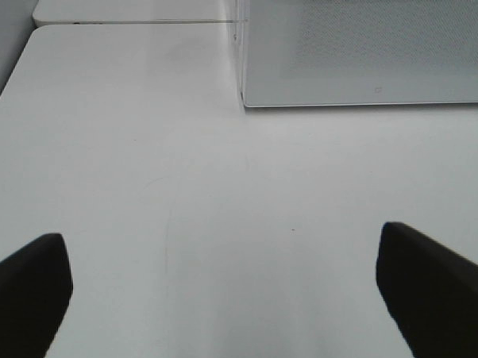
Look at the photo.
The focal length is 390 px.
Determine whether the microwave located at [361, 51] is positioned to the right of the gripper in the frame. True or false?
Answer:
true
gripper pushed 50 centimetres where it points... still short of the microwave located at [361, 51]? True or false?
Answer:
false
